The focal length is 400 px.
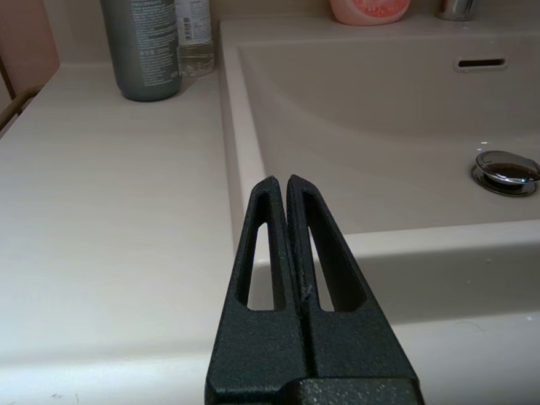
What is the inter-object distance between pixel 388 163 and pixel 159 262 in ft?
1.012

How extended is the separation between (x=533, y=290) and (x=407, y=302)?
0.234 ft

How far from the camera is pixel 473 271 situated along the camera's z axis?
20.0 centimetres

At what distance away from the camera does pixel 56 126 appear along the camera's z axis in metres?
0.405

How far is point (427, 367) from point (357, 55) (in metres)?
0.373

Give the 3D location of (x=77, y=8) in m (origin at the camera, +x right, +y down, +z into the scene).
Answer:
(-0.247, -0.248, 0.505)

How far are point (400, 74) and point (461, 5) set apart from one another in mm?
132

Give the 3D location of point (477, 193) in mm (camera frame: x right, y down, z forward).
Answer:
(222, -9, 442)

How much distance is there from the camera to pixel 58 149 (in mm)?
372

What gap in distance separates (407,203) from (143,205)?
261 mm

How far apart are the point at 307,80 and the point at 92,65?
0.969 feet

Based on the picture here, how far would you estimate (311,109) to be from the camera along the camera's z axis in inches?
19.27

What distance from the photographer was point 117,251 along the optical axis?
0.273 meters

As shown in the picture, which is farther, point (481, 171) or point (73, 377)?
point (481, 171)

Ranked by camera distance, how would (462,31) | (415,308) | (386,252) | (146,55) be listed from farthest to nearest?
1. (462,31)
2. (146,55)
3. (415,308)
4. (386,252)

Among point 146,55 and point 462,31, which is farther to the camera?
point 462,31

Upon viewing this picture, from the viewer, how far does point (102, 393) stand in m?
0.194

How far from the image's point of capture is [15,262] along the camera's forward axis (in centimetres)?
26.3

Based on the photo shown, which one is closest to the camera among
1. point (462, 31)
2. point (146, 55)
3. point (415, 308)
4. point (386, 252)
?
point (386, 252)

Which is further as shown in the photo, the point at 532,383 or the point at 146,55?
the point at 146,55

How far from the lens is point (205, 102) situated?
45.0 cm

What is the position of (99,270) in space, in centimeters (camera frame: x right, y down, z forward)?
(-11.3, 4.5, 26.0)

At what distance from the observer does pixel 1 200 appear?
1.027ft
